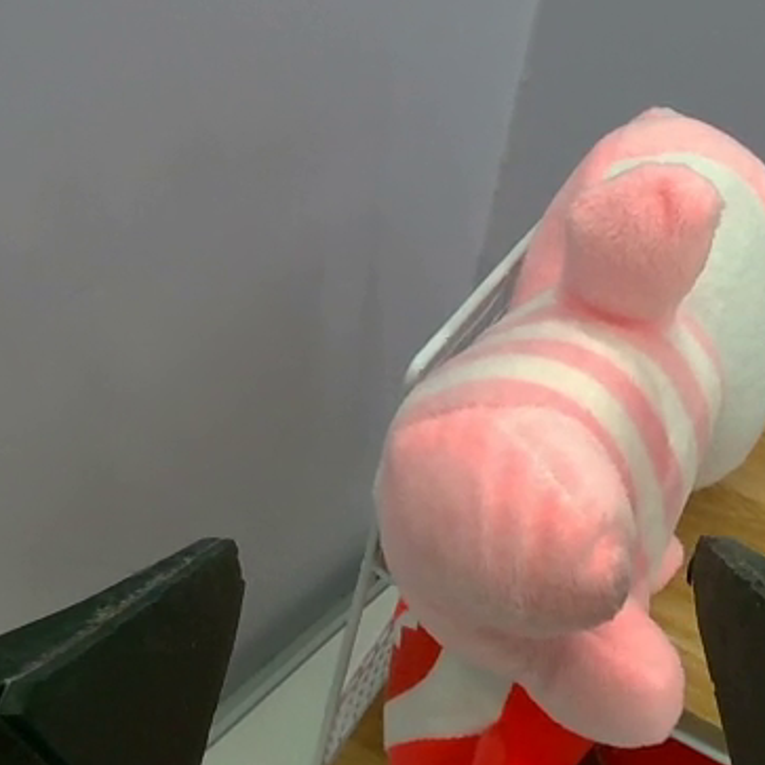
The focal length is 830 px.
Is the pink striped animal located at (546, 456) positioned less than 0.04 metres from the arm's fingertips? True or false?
True

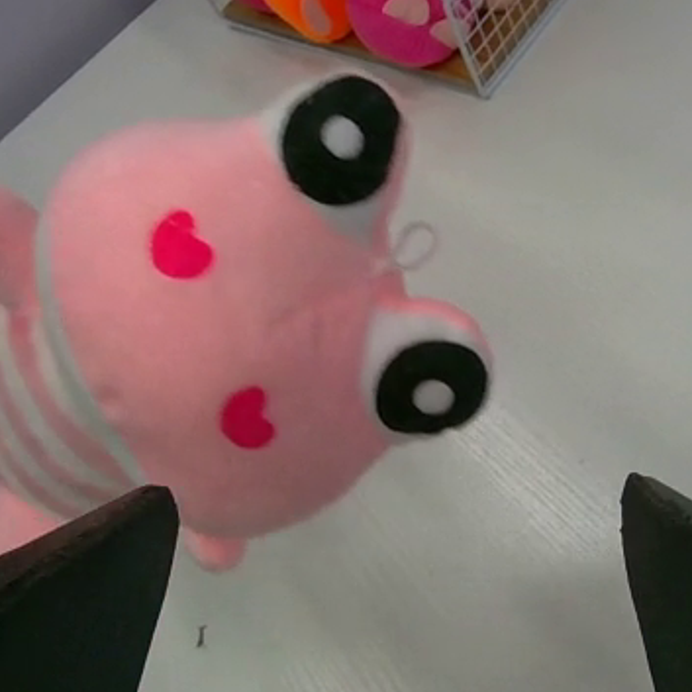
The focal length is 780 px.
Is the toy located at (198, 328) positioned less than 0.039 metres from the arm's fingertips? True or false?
False

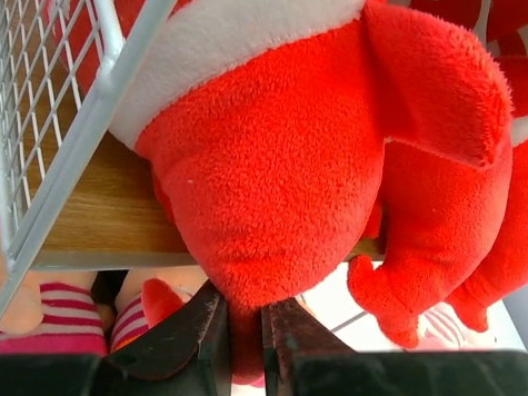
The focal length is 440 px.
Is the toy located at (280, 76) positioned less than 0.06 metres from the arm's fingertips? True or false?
False

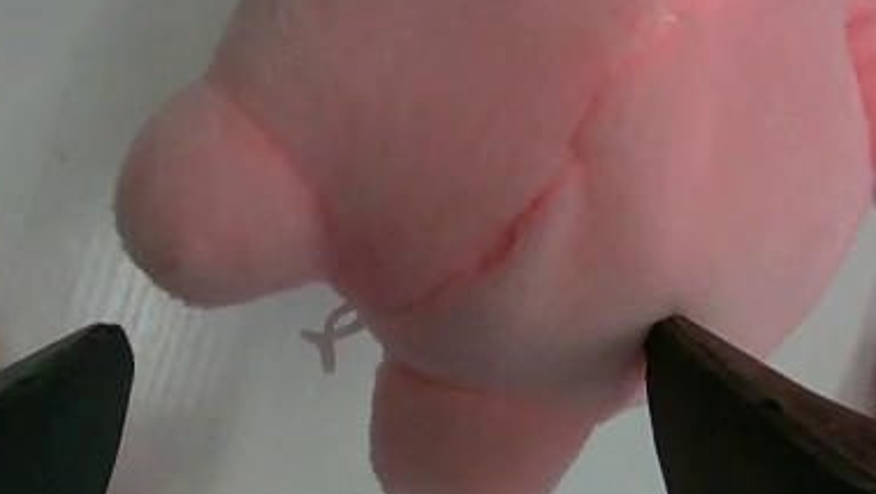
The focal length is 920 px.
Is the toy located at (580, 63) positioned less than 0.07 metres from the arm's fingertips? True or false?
True

